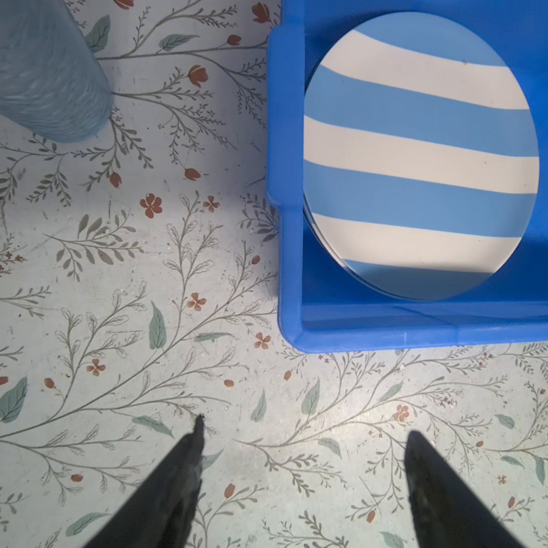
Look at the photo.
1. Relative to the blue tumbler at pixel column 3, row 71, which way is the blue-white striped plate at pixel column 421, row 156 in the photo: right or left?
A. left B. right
B. right
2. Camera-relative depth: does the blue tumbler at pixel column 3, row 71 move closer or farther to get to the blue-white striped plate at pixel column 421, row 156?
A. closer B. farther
B. farther
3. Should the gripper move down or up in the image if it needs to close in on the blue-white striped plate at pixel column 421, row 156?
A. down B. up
B. up
